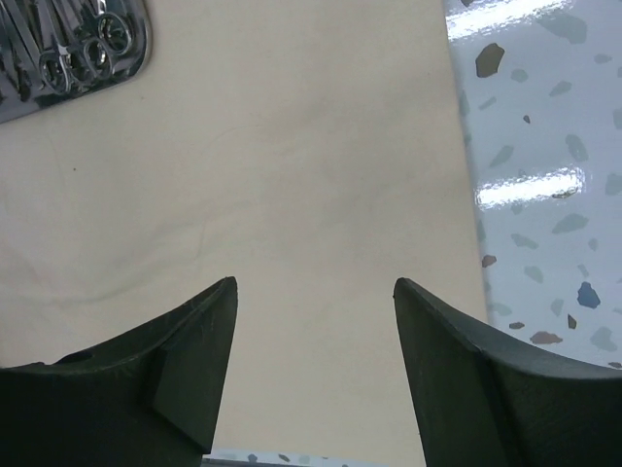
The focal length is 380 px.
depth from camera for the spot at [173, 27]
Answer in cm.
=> 26.5
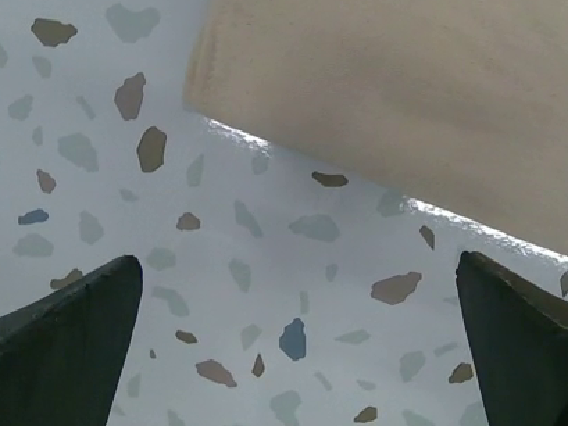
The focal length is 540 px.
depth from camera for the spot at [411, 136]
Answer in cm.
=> 19.9
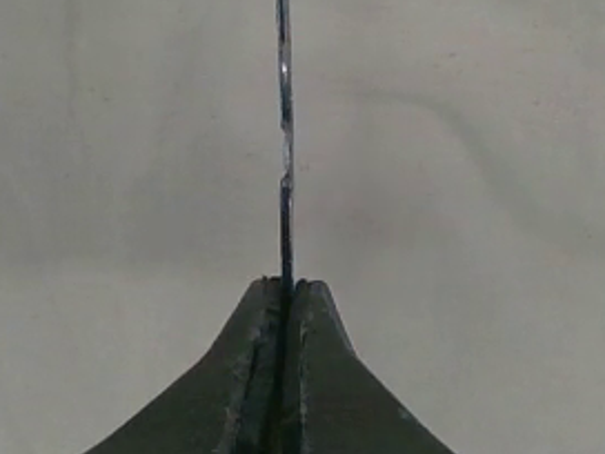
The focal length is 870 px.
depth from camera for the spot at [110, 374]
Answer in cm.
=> 19.9
